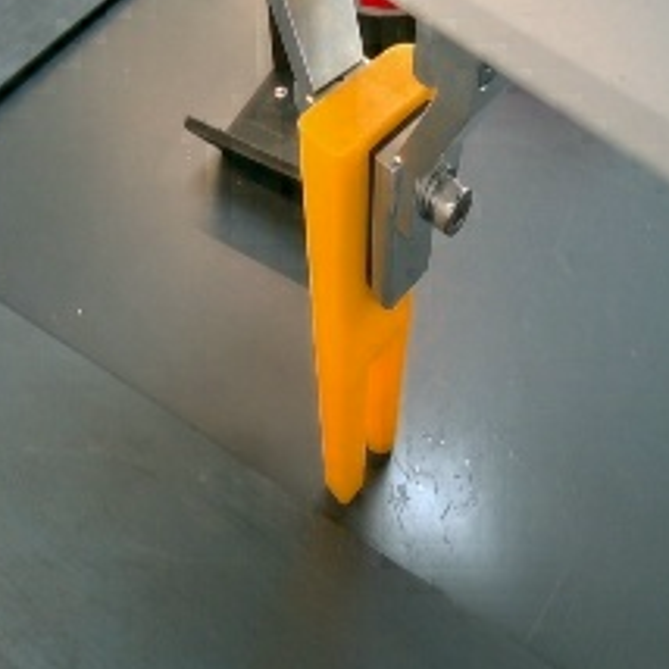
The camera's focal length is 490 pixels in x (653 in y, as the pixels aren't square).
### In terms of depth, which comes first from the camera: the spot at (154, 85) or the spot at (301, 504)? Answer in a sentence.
The spot at (301, 504) is nearer the lens.

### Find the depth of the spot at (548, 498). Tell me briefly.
Maybe 0.232m.

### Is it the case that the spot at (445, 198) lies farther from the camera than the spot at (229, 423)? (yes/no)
no

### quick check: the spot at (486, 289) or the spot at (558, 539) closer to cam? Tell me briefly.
The spot at (558, 539), I think.

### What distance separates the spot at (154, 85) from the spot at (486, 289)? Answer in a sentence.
I get 0.275m.

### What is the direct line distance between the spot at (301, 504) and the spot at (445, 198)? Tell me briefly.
About 0.139m.

